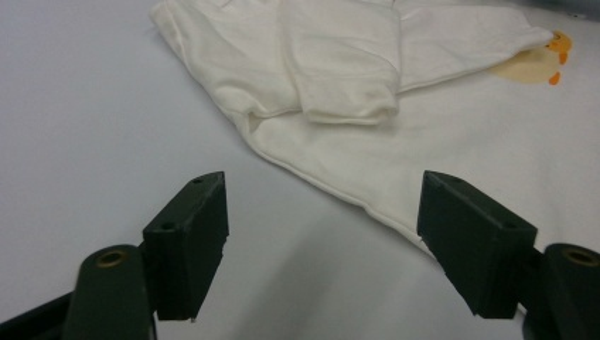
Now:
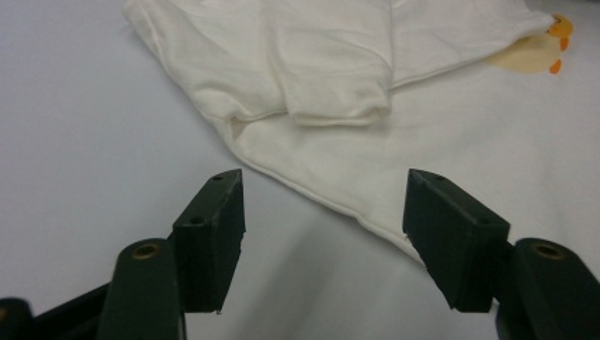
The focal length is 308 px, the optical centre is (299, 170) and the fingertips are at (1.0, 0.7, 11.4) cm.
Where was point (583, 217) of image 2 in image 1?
[579, 216]
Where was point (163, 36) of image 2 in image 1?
[187, 37]
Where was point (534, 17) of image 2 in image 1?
[534, 32]
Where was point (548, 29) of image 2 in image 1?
[547, 43]
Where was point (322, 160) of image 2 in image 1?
[332, 154]
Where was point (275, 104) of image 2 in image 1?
[290, 102]
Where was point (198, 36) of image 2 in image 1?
[219, 39]
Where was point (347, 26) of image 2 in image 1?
[358, 34]
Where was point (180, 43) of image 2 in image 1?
[203, 44]
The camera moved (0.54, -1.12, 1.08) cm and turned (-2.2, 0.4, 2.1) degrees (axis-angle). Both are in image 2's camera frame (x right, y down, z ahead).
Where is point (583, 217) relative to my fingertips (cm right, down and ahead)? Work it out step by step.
Same point in image 1: (579, 216)
Lens distortion: small
Without the rotation = (579, 216) rotated by (2.2, -0.4, -2.1) degrees = (575, 194)
Disparity in y = 194 - 217 = -23 px
Pixels from centre = 194 - 170 = 24 px
Depth = (focal length × move down - pixels from centre × move ahead) / disparity = (308 × (-1.12) - 24 × 1.08) / (-23) = (-344.96 - 25.92) / (-23) = -370.88 / (-23) = 16.1 cm
Right of the camera ≈ 15.0 cm
Down from the camera ≈ 2.5 cm
From the fingertips = (right, down, depth) - fingertips = (15.0, 2.5, 16.1) - (1.0, 0.7, 11.4) = (14.0, 1.8, 4.7) cm
Between the fingers? no
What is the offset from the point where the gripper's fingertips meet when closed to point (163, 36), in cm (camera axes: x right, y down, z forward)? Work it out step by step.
Same point in image 1: (187, 37)
Lens distortion: small
Without the rotation = (187, 37) rotated by (2.2, -0.4, -2.1) degrees = (177, 27)
Disparity in x = 177 - 163 = 14 px
Pixels from centre = 177 - 299 = -122 px
Depth = (focal length × move right - pixels from centre × move ahead) / disparity = (308 × 0.54 - (-122) × 1.08) / 14 = (166.32 - (-131.76)) / 14 = 298.08 / 14 = 21.3 cm
Right of the camera ≈ -9.5 cm
Down from the camera ≈ -9.4 cm
From the fingertips = (right, down, depth) - fingertips = (-9.5, -9.4, 21.3) - (1.0, 0.7, 11.4) = (-10.5, -10.1, 9.9) cm
Between the fingers? no
